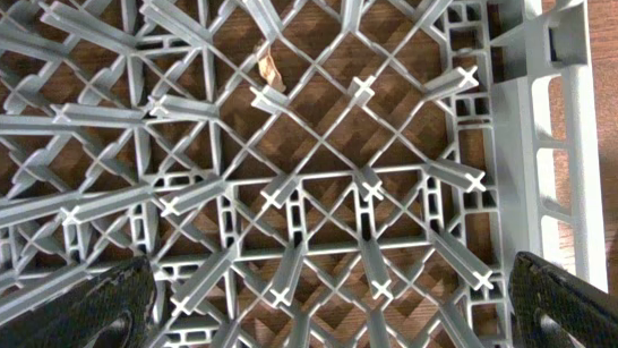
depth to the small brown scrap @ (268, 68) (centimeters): 27.7
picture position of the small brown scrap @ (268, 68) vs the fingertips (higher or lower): higher
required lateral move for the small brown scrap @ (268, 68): left
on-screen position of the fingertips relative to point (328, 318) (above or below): above
